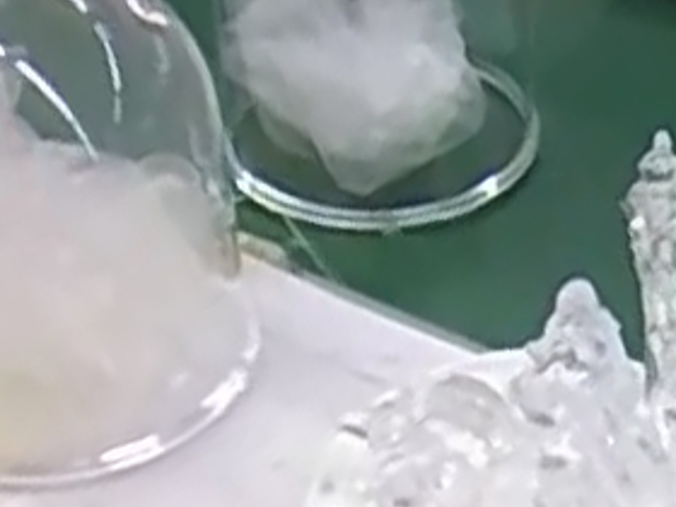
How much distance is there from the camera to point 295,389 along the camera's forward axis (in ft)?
1.847

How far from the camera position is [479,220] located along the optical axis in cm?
65.1

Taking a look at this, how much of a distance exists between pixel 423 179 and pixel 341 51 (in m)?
0.059

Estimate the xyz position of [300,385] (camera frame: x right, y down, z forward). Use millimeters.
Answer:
(-13, 45, 564)

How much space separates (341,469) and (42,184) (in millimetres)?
128

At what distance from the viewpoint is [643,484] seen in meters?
0.410

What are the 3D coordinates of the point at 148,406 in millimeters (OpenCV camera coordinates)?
(-61, 49, 531)

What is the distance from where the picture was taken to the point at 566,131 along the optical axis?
716 millimetres

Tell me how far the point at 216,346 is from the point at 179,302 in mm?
21

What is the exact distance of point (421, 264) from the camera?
646mm

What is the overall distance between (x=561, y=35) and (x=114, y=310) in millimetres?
333

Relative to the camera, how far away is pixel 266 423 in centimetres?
54.8

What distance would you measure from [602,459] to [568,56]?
39.3cm

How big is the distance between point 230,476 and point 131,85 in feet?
0.420

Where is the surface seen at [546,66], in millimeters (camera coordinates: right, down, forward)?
(97, -87, 762)

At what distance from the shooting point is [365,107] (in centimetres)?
63.1

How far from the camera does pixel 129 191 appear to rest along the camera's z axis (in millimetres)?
513

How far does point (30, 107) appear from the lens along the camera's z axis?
50.6cm
